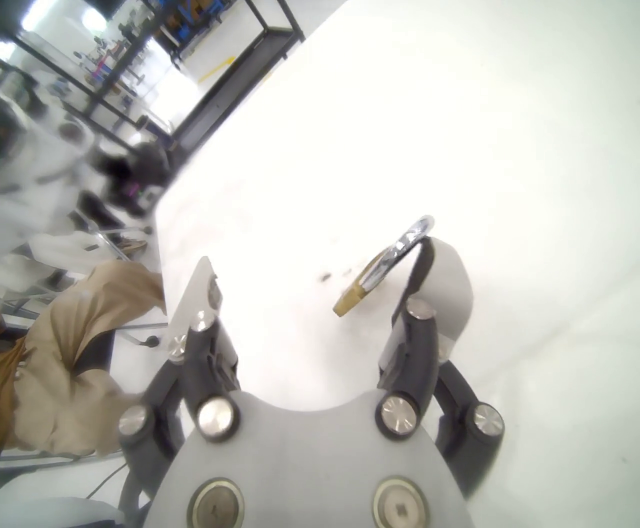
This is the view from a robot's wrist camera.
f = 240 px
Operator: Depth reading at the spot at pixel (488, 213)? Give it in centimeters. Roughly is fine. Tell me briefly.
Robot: Around 15 cm.
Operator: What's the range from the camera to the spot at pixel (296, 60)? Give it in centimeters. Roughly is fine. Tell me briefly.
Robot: Roughly 38 cm.
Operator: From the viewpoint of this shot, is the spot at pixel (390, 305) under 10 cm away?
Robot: No
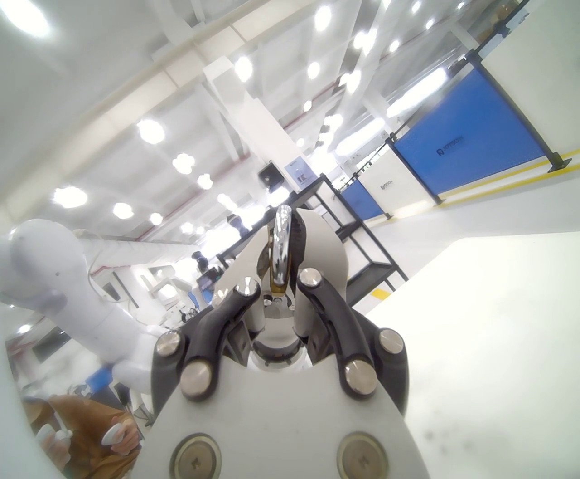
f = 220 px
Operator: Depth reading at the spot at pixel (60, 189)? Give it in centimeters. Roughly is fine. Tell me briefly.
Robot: Around 287 cm.
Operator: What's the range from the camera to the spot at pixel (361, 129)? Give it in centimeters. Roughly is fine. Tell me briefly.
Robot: Roughly 538 cm.
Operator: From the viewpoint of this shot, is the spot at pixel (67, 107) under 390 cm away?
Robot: Yes
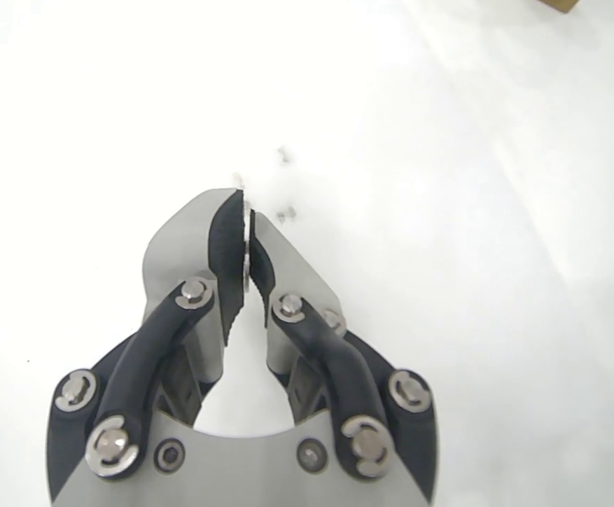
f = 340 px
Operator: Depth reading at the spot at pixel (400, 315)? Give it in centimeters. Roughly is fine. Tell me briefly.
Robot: Around 15 cm.
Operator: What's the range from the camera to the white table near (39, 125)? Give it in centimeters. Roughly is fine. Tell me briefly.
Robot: Roughly 16 cm.
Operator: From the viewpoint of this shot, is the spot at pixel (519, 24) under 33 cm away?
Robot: Yes
